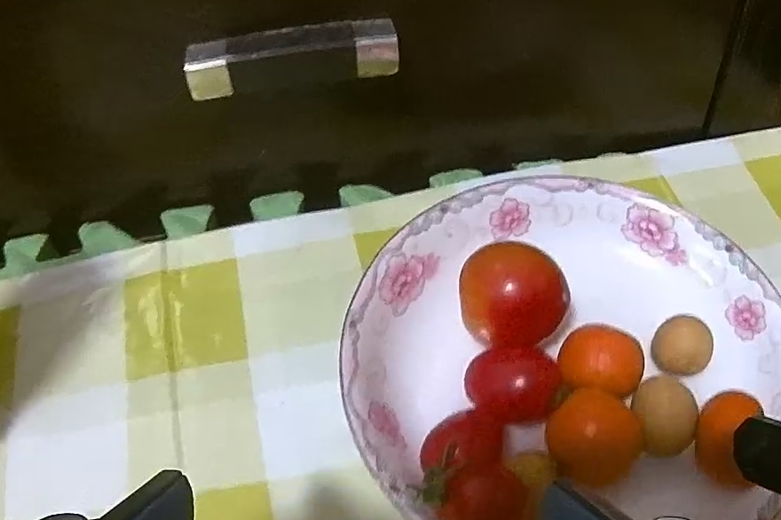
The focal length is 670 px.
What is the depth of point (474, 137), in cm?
32.5
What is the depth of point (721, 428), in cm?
20.4
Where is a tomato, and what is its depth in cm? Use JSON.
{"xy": [514, 292], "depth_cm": 23.7}
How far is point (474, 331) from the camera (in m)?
0.248
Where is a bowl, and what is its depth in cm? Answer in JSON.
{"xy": [637, 260], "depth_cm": 28.0}
